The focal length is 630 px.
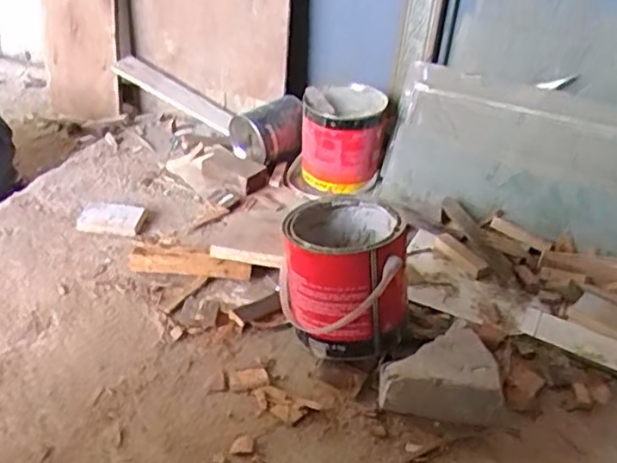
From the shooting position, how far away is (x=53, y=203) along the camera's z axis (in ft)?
3.559

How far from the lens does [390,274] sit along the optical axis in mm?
726

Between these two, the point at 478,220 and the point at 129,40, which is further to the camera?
the point at 129,40

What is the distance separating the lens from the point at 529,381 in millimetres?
816

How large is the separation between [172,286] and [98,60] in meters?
0.660

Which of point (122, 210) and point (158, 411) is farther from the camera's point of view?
point (122, 210)

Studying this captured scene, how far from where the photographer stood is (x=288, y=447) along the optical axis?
0.715m

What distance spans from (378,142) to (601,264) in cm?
42.4

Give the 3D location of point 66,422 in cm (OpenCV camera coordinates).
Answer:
(-27.3, 21.5, 71.6)

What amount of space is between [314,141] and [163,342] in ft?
1.575

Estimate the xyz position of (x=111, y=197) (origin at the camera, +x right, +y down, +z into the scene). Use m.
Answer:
(-0.347, -0.060, 1.116)

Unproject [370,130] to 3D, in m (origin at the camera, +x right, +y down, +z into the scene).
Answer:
(0.108, -0.177, 1.110)

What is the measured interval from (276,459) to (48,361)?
31.6 centimetres

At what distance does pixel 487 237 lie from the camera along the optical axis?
41.32 inches

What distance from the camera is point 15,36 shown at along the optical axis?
1.635 meters

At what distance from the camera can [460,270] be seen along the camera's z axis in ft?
3.308

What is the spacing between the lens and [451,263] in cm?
101.9

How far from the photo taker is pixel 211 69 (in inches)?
51.62

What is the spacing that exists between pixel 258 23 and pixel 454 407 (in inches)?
33.19

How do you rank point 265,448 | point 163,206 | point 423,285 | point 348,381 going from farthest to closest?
1. point 163,206
2. point 423,285
3. point 348,381
4. point 265,448

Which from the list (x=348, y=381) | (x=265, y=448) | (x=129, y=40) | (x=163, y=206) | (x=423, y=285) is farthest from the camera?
(x=129, y=40)

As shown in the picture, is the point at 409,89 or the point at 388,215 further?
the point at 409,89

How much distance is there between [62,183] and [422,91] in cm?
66.4
